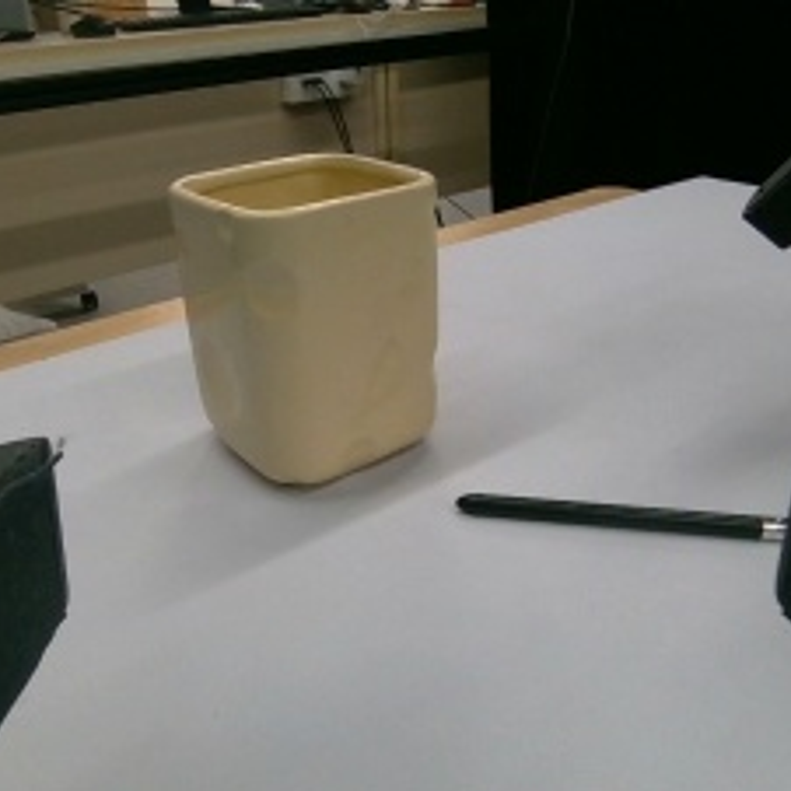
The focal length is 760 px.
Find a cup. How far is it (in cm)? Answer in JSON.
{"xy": [306, 264], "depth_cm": 24.6}
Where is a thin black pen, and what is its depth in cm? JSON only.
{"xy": [705, 523], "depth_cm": 25.6}
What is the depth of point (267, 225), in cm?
23.9
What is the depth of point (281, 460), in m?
0.285
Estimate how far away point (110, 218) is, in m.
1.459
